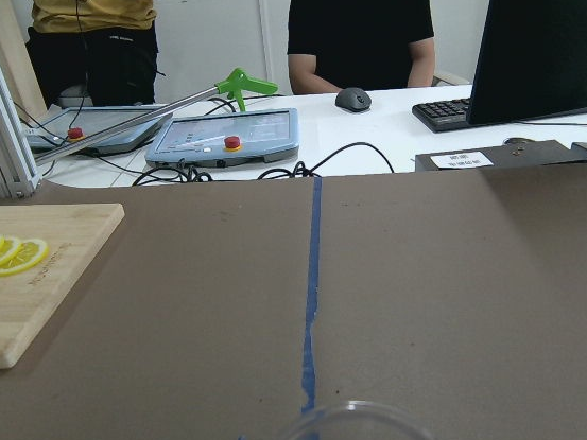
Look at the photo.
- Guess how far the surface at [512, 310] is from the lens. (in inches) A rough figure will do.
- About 16 inches from the camera.
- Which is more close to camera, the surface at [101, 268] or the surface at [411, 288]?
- The surface at [411, 288] is the nearer one.
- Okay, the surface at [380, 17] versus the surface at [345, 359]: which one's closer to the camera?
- Looks like the surface at [345, 359].
